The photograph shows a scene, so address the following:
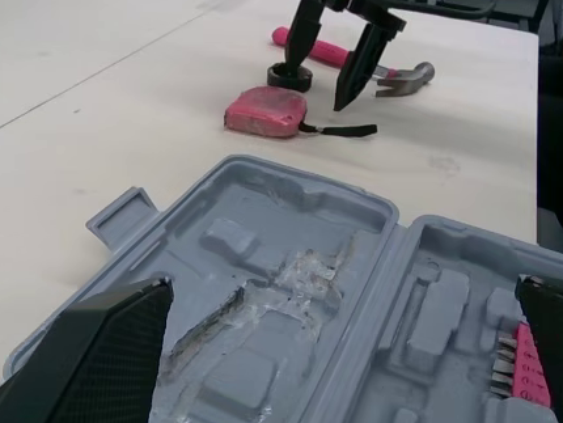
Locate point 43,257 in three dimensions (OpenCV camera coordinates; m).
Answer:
(-0.134, 0.026, 0.293)

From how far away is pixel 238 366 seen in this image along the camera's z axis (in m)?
0.23

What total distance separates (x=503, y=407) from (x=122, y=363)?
18.2cm

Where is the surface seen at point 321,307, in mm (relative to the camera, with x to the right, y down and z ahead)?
(20, 49, 260)

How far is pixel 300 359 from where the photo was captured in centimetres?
23.4

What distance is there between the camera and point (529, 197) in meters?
0.37

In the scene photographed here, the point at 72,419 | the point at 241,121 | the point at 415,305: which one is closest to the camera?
the point at 72,419

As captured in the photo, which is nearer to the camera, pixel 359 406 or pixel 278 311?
pixel 359 406

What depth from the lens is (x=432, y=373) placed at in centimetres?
22.5

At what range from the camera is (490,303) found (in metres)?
0.26

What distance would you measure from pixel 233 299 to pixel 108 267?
0.207 feet

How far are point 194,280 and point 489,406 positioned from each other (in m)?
0.15

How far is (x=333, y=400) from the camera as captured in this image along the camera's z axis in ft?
0.68

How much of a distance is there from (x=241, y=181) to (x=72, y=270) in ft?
0.38

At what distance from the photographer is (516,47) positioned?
64.7 centimetres

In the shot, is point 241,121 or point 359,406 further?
point 241,121

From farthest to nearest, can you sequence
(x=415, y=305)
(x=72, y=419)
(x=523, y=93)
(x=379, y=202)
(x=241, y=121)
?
(x=523, y=93)
(x=241, y=121)
(x=379, y=202)
(x=415, y=305)
(x=72, y=419)

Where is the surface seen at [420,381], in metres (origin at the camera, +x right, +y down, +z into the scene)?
(0.062, 0.076, 0.221)

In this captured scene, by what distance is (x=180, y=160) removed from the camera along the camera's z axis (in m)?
0.38

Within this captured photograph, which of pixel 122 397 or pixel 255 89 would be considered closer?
pixel 122 397

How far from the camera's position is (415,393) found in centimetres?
21.6
